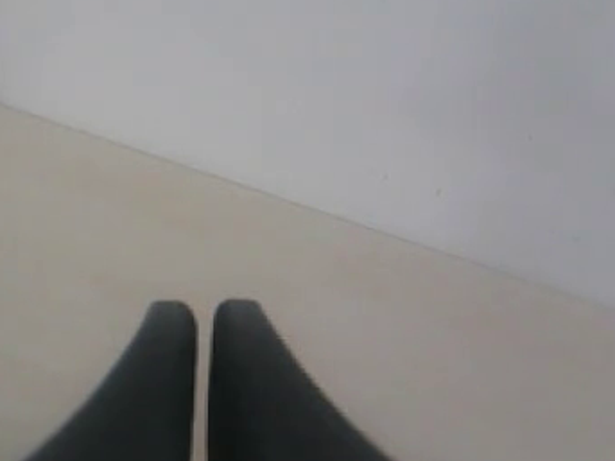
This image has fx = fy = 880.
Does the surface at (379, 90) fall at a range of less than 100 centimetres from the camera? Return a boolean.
true
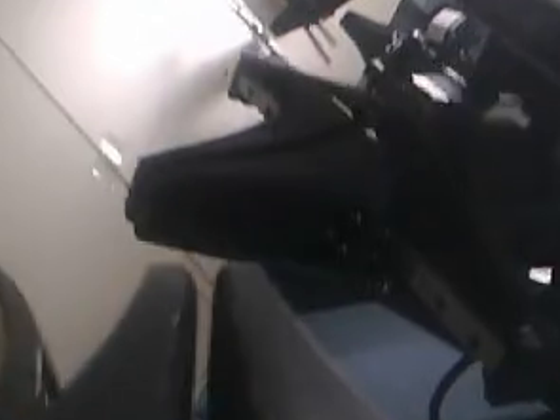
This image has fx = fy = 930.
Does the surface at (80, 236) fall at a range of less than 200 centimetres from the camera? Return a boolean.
true
